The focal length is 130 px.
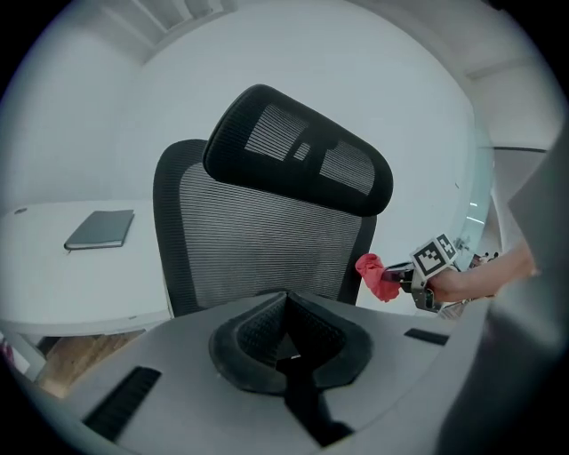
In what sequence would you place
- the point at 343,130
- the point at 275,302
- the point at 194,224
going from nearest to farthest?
the point at 275,302 < the point at 194,224 < the point at 343,130

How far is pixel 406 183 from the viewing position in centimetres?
54.3

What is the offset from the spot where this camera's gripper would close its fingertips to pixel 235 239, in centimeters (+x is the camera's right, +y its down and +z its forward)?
(-9.4, -3.1, 11.1)

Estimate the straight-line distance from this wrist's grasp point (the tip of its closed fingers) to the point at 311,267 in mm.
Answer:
195

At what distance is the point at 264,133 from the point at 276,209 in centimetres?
12.7

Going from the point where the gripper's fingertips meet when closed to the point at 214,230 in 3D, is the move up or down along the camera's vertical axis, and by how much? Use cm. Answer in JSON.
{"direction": "up", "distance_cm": 4.6}

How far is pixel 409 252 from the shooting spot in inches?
25.99

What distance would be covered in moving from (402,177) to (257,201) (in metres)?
0.740

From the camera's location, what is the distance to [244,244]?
22.8 cm

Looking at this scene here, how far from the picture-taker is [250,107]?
0.124 metres

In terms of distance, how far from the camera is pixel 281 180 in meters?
0.214

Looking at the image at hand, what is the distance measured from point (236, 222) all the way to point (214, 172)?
90 mm

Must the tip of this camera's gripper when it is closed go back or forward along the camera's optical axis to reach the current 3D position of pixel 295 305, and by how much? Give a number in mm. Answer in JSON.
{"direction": "back", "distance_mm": 20}

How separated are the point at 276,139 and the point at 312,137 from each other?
7.4 cm

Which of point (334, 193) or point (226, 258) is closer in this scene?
point (226, 258)

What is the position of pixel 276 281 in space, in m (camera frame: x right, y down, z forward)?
(-0.019, 0.111, 0.258)

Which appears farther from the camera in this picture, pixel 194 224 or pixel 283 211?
pixel 283 211

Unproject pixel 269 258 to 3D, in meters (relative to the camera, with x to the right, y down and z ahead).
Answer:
(-0.030, 0.061, 0.249)

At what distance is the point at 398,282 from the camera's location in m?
0.253

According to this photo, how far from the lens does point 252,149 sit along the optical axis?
15.9 centimetres

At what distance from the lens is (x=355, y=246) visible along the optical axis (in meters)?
0.357

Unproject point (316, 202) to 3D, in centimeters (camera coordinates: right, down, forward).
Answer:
(6.2, -4.9, 26.6)

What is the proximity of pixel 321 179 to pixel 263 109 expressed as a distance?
0.496 ft

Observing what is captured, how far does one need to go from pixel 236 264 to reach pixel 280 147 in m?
0.205

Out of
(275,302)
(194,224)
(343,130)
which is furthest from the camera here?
(343,130)

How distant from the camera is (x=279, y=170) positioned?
0.658ft

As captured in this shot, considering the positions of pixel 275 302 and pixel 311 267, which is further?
pixel 311 267
